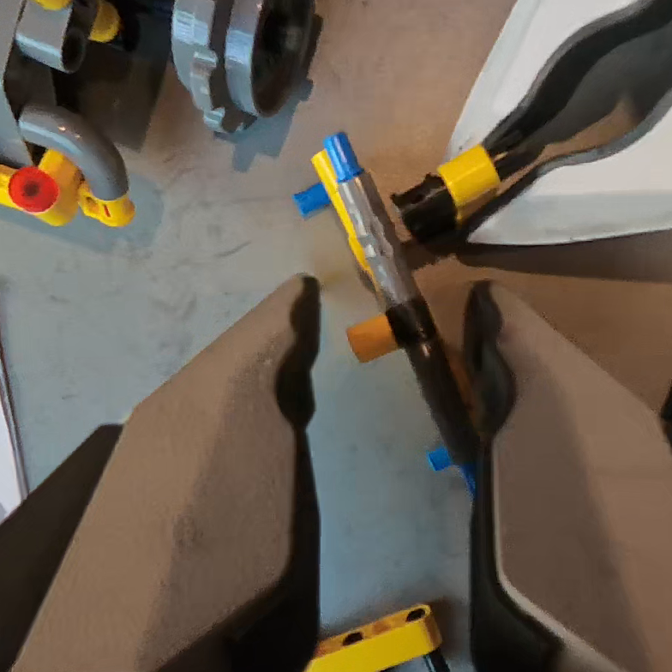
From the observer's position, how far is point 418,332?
0.424ft

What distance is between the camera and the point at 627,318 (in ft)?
0.487

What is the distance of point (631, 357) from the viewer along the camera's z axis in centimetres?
14.9

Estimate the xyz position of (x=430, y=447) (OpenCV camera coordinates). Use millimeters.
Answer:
(24, 26, 157)

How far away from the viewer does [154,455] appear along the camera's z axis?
0.091m

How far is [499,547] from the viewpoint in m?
0.074

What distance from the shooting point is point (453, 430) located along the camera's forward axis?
0.450 ft

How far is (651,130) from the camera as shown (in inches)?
4.02

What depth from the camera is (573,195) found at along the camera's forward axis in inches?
4.40

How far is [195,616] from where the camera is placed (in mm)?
70
